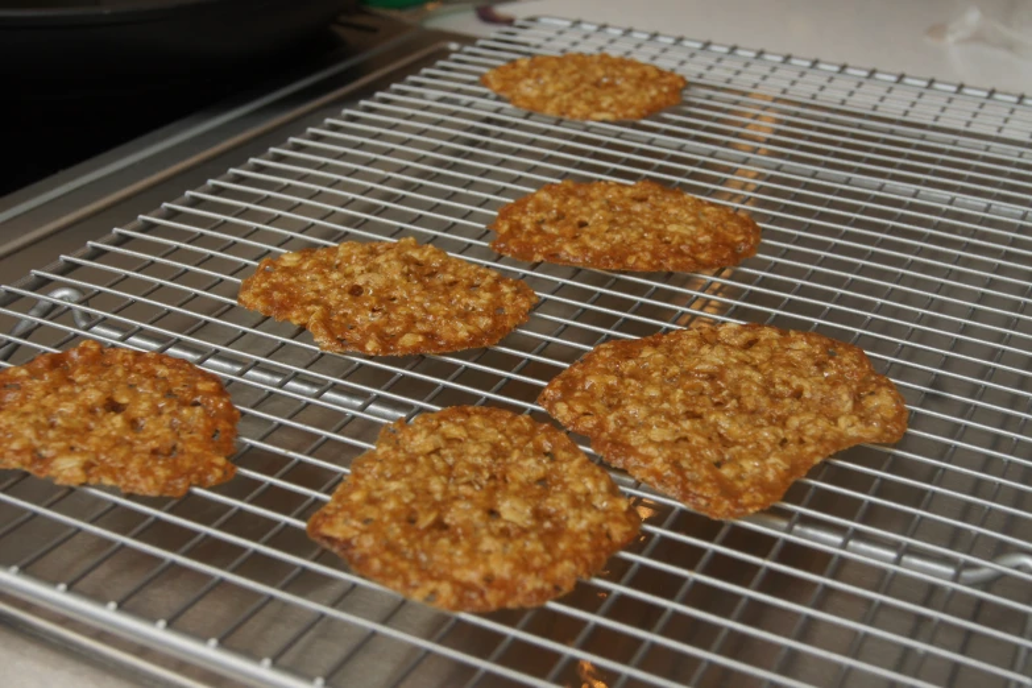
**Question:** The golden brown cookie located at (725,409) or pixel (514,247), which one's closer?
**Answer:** The golden brown cookie located at (725,409)

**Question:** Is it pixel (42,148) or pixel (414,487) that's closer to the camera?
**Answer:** Pixel (414,487)

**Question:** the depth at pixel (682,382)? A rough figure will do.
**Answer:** 42 cm

